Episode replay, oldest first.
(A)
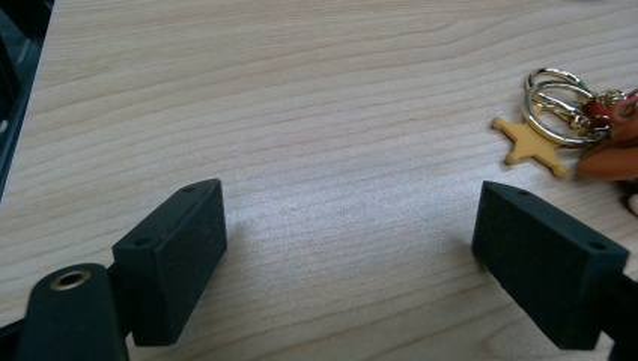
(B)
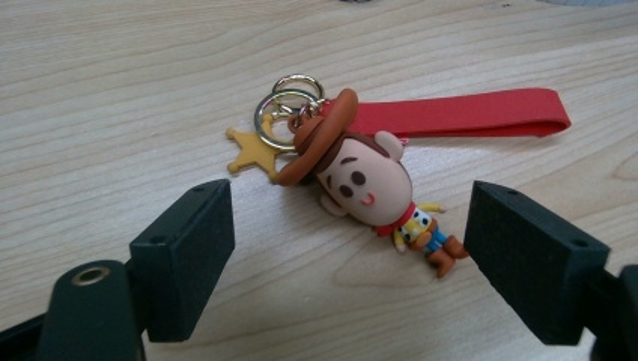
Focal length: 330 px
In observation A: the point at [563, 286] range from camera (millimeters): 63
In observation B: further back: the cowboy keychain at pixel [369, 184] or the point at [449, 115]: point at [449, 115]
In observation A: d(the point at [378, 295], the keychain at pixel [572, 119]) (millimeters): 102
